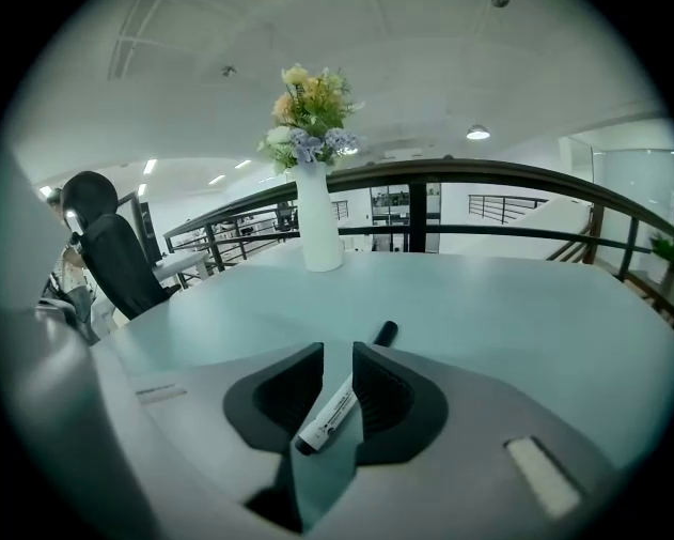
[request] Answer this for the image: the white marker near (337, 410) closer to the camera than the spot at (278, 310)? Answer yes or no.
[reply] yes
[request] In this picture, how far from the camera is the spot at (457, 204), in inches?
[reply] About 186.5 inches from the camera.
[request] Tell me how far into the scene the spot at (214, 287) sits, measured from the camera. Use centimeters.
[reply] About 37.0 centimeters.
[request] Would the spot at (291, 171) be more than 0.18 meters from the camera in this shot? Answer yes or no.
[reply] yes
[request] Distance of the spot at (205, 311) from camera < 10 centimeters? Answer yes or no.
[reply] no
